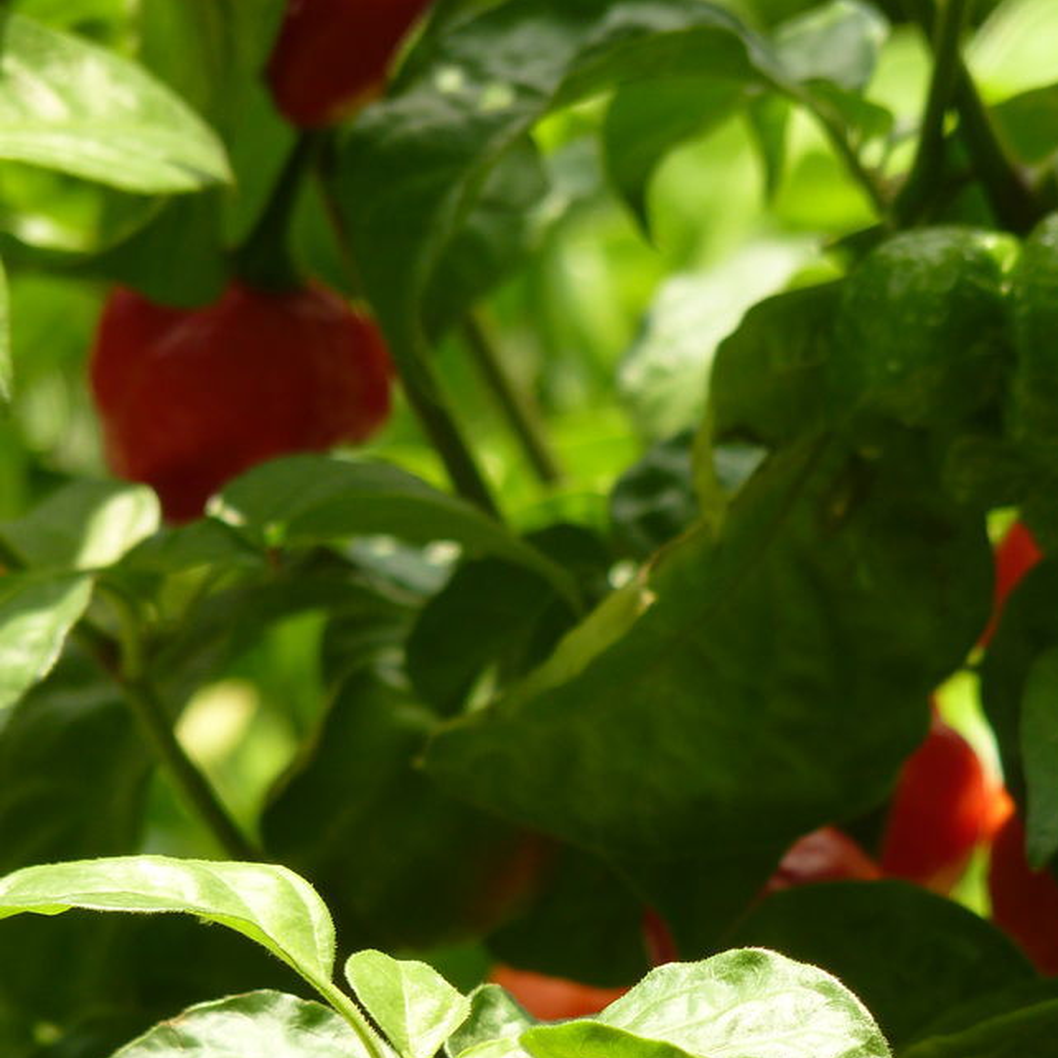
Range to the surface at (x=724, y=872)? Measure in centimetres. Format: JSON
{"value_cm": 53.0}

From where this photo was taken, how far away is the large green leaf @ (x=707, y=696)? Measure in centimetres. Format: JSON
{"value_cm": 51.7}

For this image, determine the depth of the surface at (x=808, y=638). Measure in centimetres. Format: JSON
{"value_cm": 51.9}

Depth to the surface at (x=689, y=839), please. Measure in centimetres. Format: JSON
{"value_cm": 52.3}

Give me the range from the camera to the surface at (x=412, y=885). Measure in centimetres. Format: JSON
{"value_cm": 55.6}

